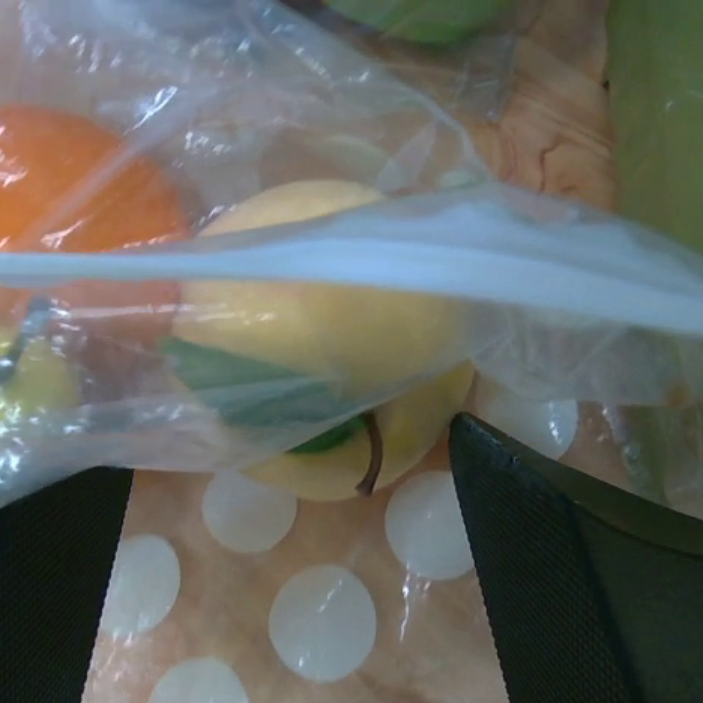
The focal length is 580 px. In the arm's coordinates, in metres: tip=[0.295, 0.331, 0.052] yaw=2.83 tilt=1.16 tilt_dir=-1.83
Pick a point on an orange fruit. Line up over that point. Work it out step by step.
Orange fruit: at (18, 196)
Where the gripper would land: (292, 437)
Error right in the picture: about -0.073 m
Error up in the picture: about 0.064 m
Picture right, in the arm's axes = (cos(yaw), sin(yaw)) = (cos(2.83), sin(2.83)) = (-0.952, 0.307)
Picture up, in the arm's axes = (-sin(yaw), cos(yaw)) = (-0.307, -0.952)
Move = error right * picture right + error up * picture up = -0.073 * (-0.952, 0.307) + 0.064 * (-0.307, -0.952) = (0.050, -0.083) m
Target = tip + move = (0.295, 0.331) + (0.050, -0.083) = (0.345, 0.248) m
Length of the move = sqrt(0.050^2 + (-0.083)^2) = 0.097 m
Lined up before the move (within 0.02 m)? 0.097 >= 0.02, so no
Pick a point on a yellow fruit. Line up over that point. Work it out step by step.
Yellow fruit: at (304, 331)
Where the gripper would land: (292, 437)
Error right in the picture: about 0.006 m
Error up in the picture: about 0.018 m
Picture right, in the arm's axes = (cos(yaw), sin(yaw)) = (cos(2.83), sin(2.83)) = (-0.952, 0.307)
Picture up, in the arm's axes = (-sin(yaw), cos(yaw)) = (-0.307, -0.952)
Move = error right * picture right + error up * picture up = 0.006 * (-0.952, 0.307) + 0.018 * (-0.307, -0.952) = (-0.011, -0.015) m
Target = tip + move = (0.295, 0.331) + (-0.011, -0.015) = (0.284, 0.316) m
Length of the move = sqrt((-0.011)^2 + (-0.015)^2) = 0.019 m
Lined up before the move (within 0.02 m)? 0.019 < 0.02, so yes
